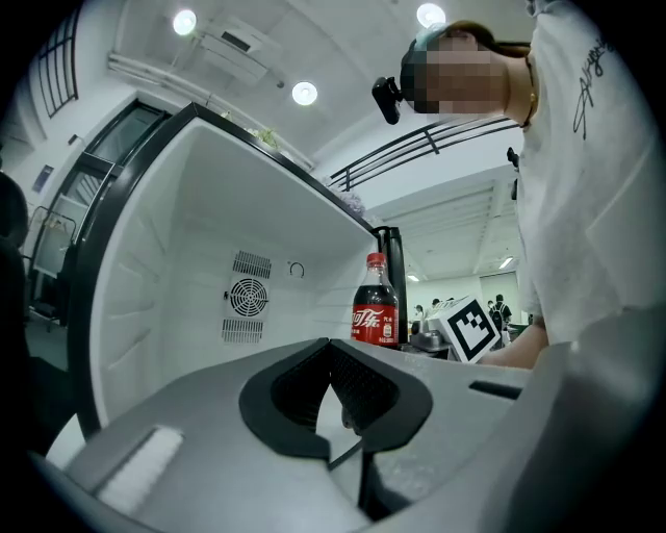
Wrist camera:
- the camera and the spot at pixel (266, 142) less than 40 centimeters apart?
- Yes
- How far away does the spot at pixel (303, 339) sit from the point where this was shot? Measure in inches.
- 16.1 inches
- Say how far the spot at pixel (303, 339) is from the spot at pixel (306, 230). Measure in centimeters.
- 29.6 centimeters
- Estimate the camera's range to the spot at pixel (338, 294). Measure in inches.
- 15.0 inches
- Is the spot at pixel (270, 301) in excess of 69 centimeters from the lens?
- No
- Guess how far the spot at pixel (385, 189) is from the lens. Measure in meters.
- 2.112 meters
